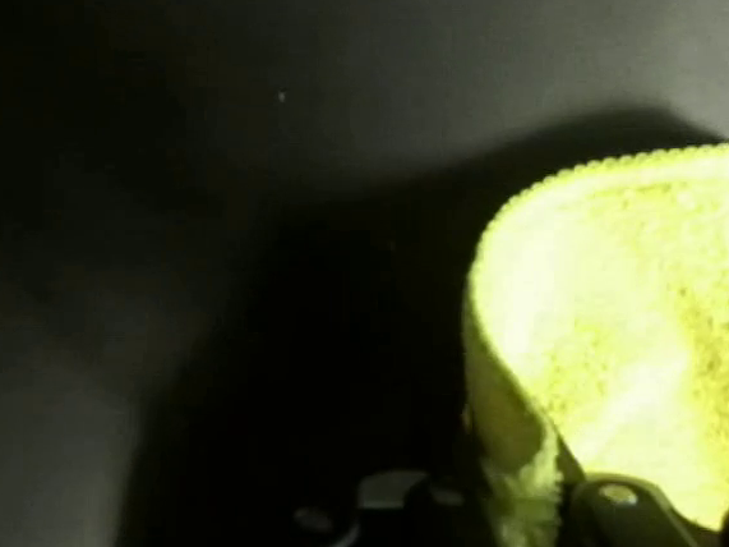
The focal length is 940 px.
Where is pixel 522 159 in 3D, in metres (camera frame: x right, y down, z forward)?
(0.032, -0.023, 0.192)

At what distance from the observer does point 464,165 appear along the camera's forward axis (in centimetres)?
18.8

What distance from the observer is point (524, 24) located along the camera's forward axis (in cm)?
18.2

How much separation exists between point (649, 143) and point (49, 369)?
13.0 centimetres

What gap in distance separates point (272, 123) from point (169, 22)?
26 mm

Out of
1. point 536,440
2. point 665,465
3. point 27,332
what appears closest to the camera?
point 536,440

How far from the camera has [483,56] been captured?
7.18 inches

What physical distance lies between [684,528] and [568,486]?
1.8 cm

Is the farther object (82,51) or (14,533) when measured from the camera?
(14,533)

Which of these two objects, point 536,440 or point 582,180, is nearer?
point 536,440

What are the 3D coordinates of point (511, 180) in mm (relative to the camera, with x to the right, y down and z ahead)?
(29, -19, 193)

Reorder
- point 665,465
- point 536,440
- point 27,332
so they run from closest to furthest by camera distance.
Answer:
point 536,440 → point 27,332 → point 665,465

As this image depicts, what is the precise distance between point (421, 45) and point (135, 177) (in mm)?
58

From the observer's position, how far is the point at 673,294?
0.20 metres

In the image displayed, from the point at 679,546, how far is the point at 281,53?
0.11m

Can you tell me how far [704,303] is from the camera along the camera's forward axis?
0.20 meters

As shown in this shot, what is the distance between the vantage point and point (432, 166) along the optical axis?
0.19m

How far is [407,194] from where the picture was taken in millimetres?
187

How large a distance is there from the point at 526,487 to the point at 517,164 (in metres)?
0.07

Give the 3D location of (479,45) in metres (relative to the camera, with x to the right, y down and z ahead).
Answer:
(0.021, -0.043, 0.181)

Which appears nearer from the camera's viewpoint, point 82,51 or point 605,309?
point 82,51

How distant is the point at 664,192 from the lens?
0.636 ft

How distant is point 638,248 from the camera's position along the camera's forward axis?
195 mm
